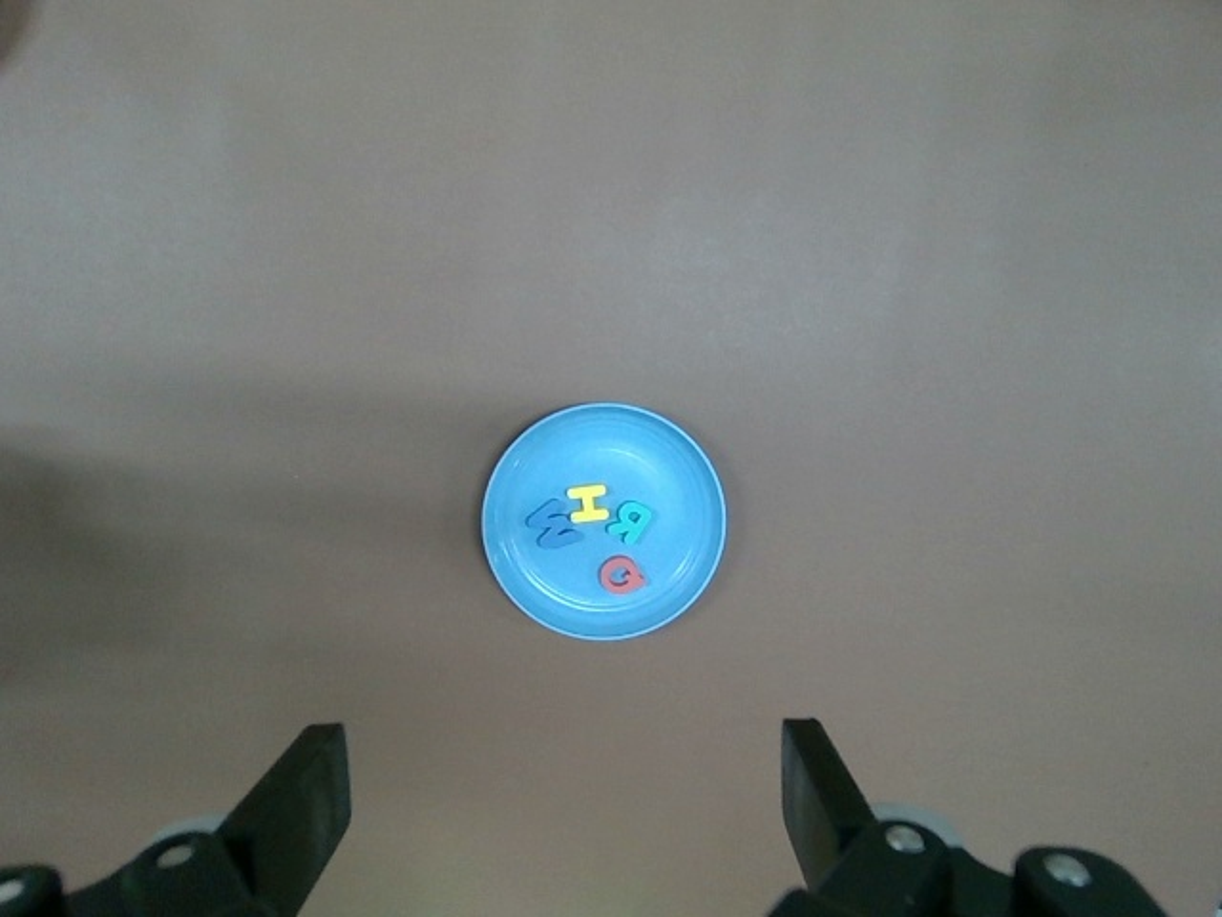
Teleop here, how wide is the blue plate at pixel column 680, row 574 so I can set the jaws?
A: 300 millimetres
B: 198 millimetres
B
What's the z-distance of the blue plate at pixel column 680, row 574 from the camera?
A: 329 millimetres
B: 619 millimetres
B
